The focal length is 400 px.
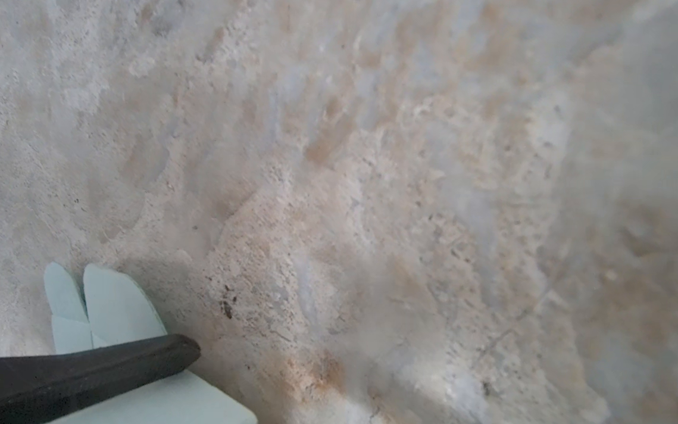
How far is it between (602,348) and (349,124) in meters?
0.071

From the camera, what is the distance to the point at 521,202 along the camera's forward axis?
80 millimetres

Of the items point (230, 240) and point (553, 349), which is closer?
point (553, 349)

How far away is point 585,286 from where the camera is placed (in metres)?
0.074

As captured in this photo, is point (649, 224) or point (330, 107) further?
point (330, 107)

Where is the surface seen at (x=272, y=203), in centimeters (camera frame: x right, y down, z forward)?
(-2.0, -0.1, 12.1)

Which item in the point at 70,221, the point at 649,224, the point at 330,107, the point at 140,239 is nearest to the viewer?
the point at 649,224

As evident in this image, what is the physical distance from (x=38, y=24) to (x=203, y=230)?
0.145 meters

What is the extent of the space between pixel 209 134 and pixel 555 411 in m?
0.121

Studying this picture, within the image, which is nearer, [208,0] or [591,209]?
[591,209]

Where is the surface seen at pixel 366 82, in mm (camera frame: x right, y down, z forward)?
(6, -27, 100)

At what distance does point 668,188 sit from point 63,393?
0.148m

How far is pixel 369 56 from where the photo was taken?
3.91 inches

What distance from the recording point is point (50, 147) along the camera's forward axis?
21.3 centimetres

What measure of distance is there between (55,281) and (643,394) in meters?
0.260

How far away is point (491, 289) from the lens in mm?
83

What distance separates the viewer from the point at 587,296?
0.241 feet

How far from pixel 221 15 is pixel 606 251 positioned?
11.7 cm

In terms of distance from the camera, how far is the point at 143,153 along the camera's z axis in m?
0.160

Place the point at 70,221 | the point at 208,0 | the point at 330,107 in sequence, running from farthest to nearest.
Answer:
the point at 70,221
the point at 208,0
the point at 330,107

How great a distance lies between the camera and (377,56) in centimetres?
9.8

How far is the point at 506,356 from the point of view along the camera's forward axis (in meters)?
0.082

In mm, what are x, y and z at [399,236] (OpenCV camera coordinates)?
(14, 6, 96)
